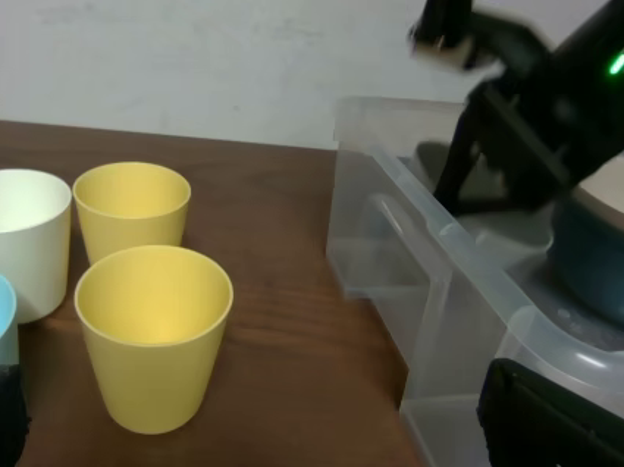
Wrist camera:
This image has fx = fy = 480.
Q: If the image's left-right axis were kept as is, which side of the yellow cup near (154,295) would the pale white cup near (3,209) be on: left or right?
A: left
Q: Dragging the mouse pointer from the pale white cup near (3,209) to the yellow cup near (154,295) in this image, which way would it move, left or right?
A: right
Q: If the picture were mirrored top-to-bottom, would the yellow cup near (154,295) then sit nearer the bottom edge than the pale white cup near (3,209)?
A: no
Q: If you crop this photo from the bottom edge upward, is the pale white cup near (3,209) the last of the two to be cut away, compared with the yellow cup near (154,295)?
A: yes
